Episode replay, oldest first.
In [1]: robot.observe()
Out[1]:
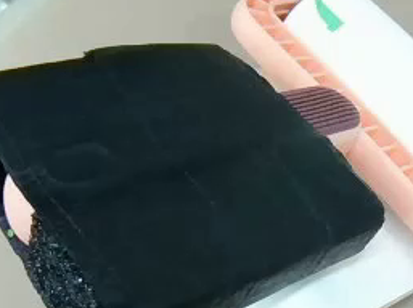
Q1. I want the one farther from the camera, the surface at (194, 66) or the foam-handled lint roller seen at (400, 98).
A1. foam-handled lint roller seen at (400, 98)

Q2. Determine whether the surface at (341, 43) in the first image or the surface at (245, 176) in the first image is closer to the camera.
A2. surface at (245, 176) in the first image

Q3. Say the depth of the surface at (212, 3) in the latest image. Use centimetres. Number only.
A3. 30.1

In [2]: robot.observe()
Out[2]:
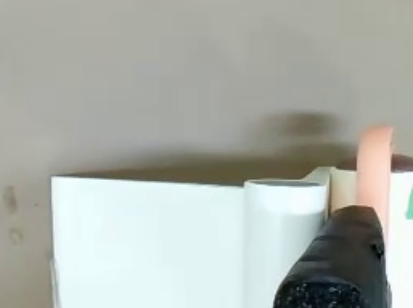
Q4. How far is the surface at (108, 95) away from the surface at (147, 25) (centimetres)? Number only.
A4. 3.4

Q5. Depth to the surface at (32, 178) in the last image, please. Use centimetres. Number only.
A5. 22.6

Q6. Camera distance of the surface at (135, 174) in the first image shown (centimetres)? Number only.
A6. 12.5

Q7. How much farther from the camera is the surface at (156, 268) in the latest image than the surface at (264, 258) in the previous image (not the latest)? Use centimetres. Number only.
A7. 8.6

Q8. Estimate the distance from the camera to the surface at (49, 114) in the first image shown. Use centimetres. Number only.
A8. 12.9

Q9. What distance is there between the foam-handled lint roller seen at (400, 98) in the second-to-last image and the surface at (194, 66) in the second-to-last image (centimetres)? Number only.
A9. 7.5

